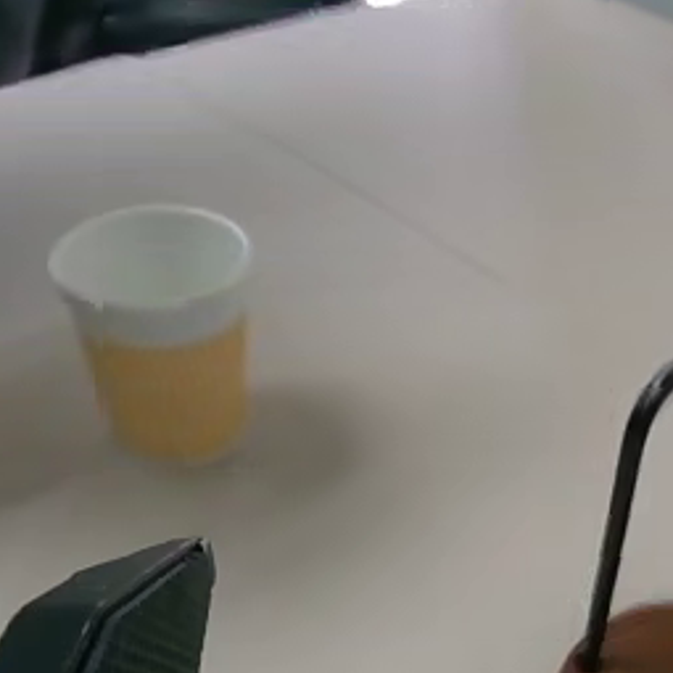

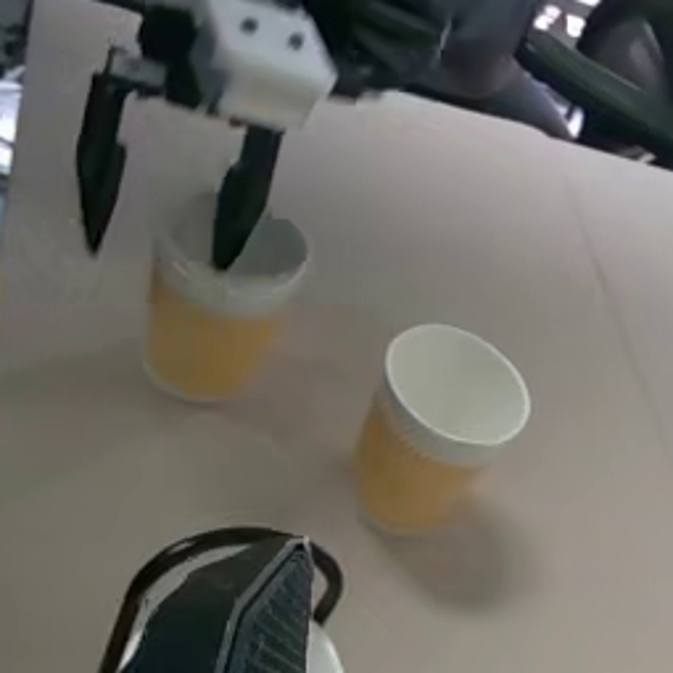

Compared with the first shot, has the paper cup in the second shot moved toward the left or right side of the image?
Right.
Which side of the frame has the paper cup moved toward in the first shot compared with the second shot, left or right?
Left.
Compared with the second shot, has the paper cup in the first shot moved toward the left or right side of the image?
Left.
